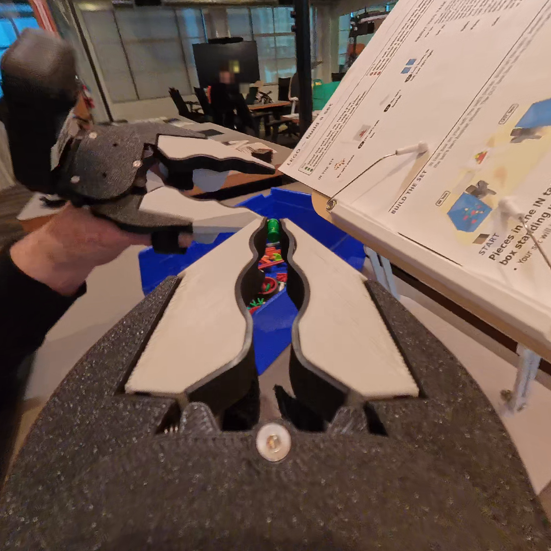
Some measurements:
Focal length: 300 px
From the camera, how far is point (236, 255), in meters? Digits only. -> 0.105
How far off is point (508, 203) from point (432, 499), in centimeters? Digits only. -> 19.5
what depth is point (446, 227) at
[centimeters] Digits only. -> 21.3
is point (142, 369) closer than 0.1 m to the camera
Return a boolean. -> True
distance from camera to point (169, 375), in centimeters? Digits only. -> 6.8
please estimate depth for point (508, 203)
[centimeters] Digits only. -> 18.0
